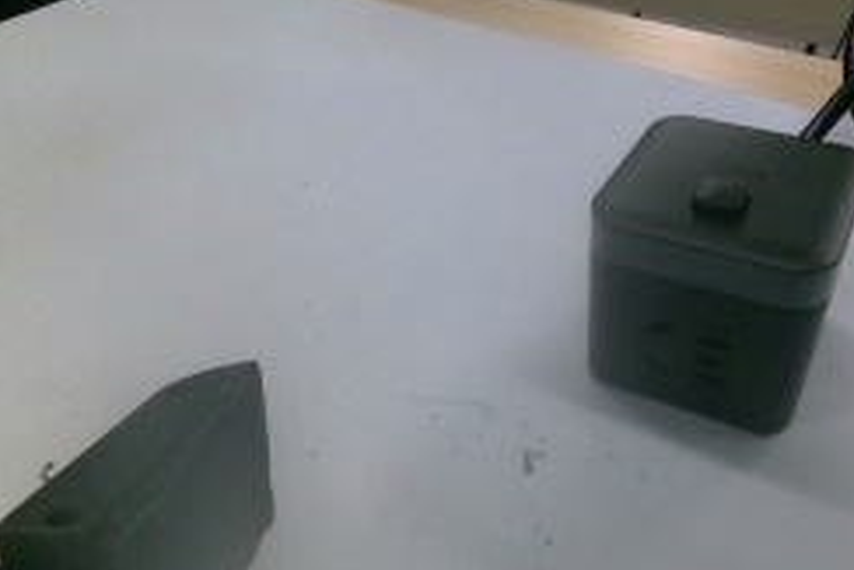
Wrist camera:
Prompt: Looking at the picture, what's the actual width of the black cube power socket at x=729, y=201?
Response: 2 inches

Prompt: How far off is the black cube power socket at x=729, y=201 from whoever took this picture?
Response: 7 inches

